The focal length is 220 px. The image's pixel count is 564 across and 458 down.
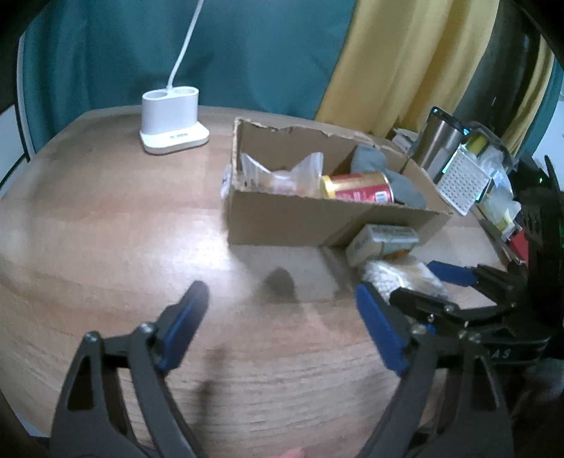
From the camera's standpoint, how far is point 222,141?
30.8 cm

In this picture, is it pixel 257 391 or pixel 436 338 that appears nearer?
pixel 436 338

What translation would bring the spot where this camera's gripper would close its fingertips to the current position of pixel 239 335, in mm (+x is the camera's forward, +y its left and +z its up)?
(4, 29, -39)

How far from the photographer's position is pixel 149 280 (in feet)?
0.466

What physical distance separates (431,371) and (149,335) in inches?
3.90

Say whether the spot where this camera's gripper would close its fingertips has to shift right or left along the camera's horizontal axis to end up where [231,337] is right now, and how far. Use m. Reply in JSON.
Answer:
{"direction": "left", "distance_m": 0.035}

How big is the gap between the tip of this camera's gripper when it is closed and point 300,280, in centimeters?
5.0

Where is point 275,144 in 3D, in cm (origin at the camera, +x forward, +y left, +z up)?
(23.5, 0.7, 9.6)

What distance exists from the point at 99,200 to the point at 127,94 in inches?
13.87

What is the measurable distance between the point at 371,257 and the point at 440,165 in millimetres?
356

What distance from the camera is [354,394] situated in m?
0.118

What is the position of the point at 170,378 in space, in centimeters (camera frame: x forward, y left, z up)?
(10.1, 7.2, -9.7)

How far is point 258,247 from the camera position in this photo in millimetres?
190

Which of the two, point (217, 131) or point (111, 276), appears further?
point (217, 131)

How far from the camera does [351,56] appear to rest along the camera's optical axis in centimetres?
34.4

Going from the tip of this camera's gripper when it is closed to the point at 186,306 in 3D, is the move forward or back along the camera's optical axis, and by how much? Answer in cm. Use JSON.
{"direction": "back", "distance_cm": 4.7}

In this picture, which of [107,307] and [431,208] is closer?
[107,307]

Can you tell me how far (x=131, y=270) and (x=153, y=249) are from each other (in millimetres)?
28

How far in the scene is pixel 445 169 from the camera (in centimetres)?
36.3

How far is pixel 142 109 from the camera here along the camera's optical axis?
22.9 centimetres

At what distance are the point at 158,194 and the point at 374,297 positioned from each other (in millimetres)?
219

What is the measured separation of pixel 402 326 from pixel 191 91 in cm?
37.4

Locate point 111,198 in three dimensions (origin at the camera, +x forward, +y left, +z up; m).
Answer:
(0.181, 0.187, 0.033)

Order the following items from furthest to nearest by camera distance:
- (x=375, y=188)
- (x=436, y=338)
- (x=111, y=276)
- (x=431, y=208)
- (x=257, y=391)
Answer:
1. (x=431, y=208)
2. (x=375, y=188)
3. (x=111, y=276)
4. (x=257, y=391)
5. (x=436, y=338)

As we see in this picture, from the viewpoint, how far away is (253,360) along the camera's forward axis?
0.125 meters

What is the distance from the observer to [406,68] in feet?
1.212

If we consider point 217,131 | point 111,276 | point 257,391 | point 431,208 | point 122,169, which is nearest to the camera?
point 257,391
